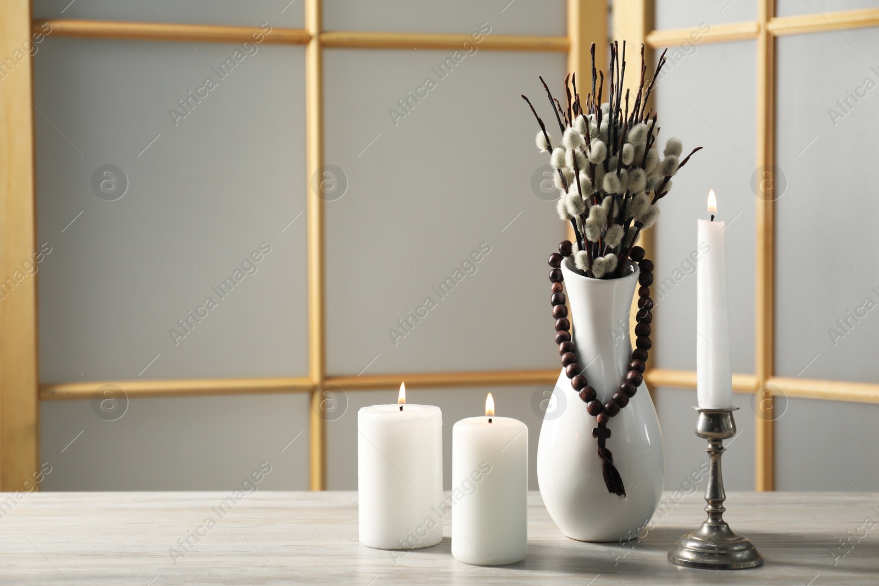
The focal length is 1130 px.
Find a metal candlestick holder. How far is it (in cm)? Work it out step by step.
Location: (716, 528)
Opposite edges: (716, 410), (716, 568)
Size in pixels = 568 - 410 = 158 px
Actual size ≈ 12.7 cm
Depth = focal length × actual size / size in pixels = 1130 × 12.7 / 158 = 90.8 cm
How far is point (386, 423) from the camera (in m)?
0.950
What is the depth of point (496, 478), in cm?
90.8
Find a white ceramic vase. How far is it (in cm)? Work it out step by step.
Location: (577, 425)
Opposite edges: (600, 280), (600, 539)
Size in pixels = 539 - 280 = 259 px
Actual size ≈ 22.1 cm
Depth = focal length × actual size / size in pixels = 1130 × 22.1 / 259 = 96.4 cm
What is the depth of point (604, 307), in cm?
96.7
